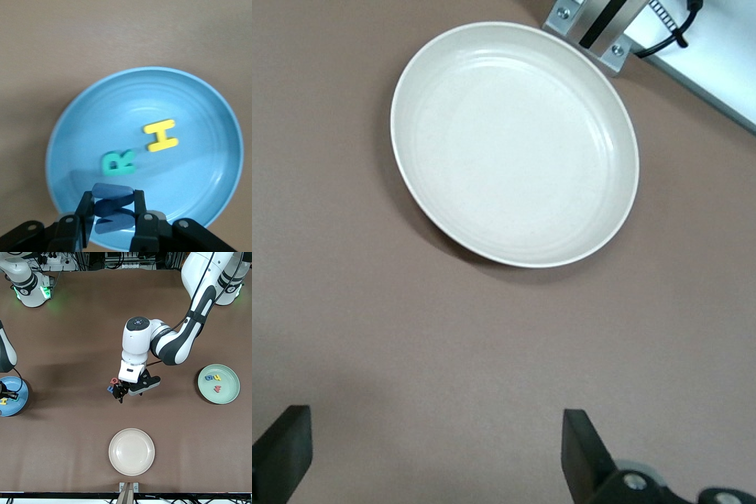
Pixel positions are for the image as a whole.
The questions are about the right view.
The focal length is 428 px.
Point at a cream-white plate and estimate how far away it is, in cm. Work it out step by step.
Position in the image: (515, 143)
Opposite edges: (419, 49), (610, 240)
Size in pixels = √((610 - 419)² + (240 - 49)²) = 270 px
Actual size ≈ 19.7 cm
Distance from the camera = focal length · actual size / size in pixels = 428 · 19.7 / 270 = 31.2 cm
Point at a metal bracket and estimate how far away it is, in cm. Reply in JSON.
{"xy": [588, 24], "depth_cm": 36.1}
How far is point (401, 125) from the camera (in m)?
0.30
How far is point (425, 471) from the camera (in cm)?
27.6
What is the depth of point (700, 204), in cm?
38.3
